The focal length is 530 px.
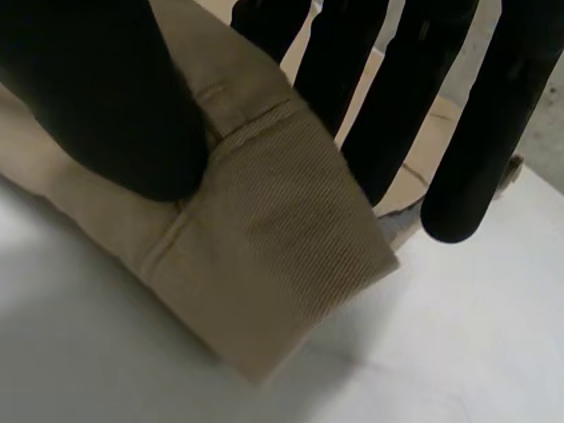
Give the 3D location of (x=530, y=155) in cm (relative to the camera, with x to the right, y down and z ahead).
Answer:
(27.9, -6.3, 58.8)

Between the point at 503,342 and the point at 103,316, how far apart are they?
17.5 cm

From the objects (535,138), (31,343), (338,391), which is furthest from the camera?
(535,138)

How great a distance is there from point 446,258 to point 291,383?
0.149 metres

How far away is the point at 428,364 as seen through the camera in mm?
188

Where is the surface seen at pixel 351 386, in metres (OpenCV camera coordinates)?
(0.022, 0.054, 0.161)

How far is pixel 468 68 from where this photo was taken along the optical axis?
59.7 cm

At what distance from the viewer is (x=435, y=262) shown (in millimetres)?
262

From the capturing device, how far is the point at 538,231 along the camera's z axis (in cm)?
40.1

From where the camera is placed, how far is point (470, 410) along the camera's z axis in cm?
17.8

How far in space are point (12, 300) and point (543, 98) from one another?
0.579m

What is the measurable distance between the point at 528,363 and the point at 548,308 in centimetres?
7.3

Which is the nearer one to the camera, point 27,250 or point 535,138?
point 27,250

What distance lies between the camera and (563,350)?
10.02 inches

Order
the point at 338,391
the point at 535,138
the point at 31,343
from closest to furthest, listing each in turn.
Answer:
the point at 31,343, the point at 338,391, the point at 535,138

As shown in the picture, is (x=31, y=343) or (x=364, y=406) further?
(x=364, y=406)

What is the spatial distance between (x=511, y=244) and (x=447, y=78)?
0.328 metres

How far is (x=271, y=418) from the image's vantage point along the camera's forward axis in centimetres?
13.8

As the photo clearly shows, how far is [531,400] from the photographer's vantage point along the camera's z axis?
20.2cm

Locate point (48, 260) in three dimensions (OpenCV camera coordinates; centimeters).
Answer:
(-6.3, 1.3, 14.2)

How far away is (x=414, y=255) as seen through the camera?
0.257 metres

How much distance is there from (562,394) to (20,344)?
0.212 metres
